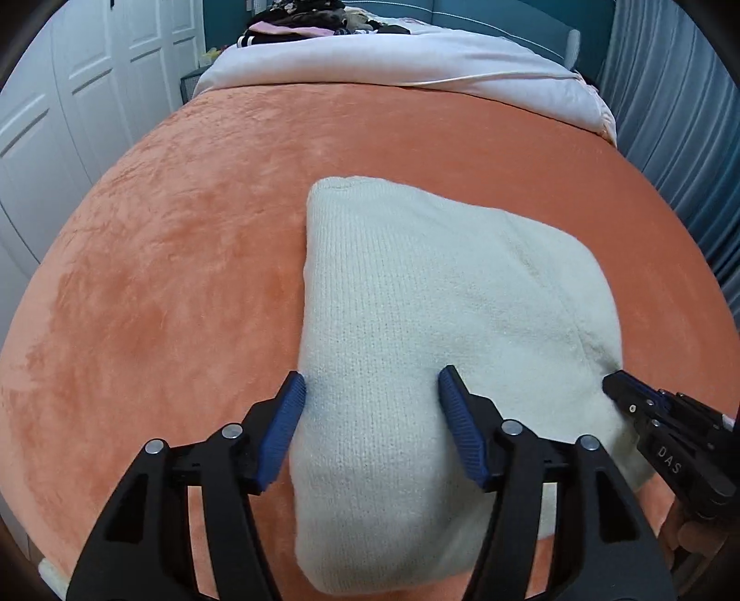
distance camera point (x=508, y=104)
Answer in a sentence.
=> The distance from the camera to point (x=508, y=104) comes out to 27.9 inches.
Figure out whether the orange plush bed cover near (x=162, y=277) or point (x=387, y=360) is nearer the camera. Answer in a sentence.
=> For point (x=387, y=360) versus the orange plush bed cover near (x=162, y=277), closer to the camera is point (x=387, y=360).
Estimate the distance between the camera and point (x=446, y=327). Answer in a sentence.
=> The camera depth at point (x=446, y=327) is 5.4 inches.
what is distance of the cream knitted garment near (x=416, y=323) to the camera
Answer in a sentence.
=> The distance between the lens and the cream knitted garment near (x=416, y=323) is 5.3 inches.
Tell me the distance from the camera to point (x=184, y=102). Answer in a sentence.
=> From where the picture was taken, point (x=184, y=102) is about 42.3 inches away.
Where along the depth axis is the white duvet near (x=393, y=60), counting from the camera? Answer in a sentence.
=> The white duvet near (x=393, y=60) is at a depth of 22.4 inches.
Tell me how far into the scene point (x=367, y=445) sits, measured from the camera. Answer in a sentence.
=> In camera coordinates, point (x=367, y=445) has a depth of 3.8 inches.
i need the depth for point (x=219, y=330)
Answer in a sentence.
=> Relative to the camera, point (x=219, y=330) sits at a depth of 7.5 inches.
